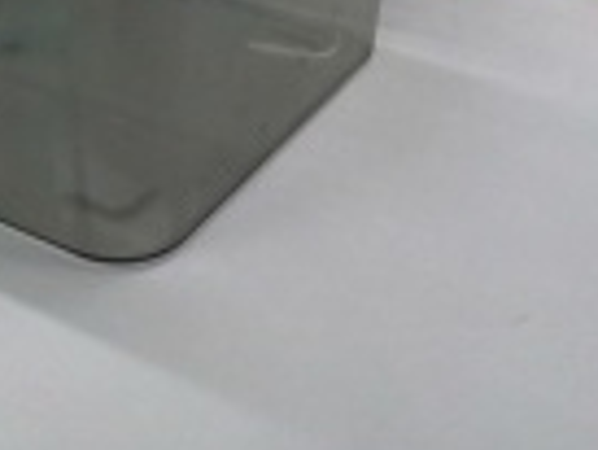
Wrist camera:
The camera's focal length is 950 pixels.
Going straight from the surface at (181, 225) to the surface at (264, 421) covers 6.3 cm.
The distance from the camera to the surface at (19, 377) comes out to 21.2 cm.
The camera sees the surface at (181, 225) at a depth of 24.9 cm.
Comparing the surface at (264, 421) with the surface at (28, 268), the nearer to the camera is the surface at (264, 421).
